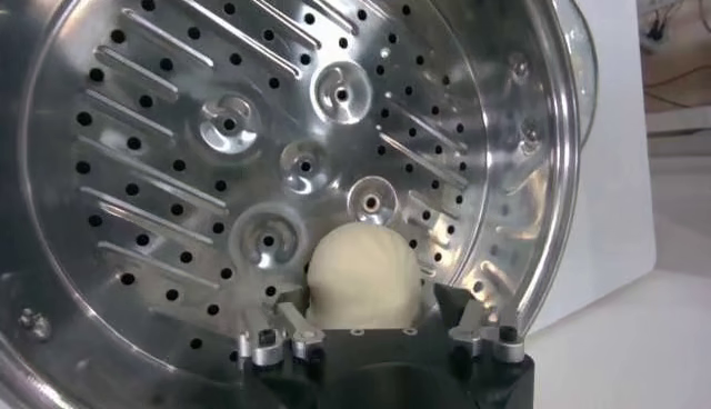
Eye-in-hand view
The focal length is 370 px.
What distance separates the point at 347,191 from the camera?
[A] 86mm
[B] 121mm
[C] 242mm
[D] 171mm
C
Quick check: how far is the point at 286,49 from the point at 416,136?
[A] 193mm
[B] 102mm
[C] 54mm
B
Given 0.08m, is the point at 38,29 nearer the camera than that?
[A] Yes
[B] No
B
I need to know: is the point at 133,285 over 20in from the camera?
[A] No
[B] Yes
A
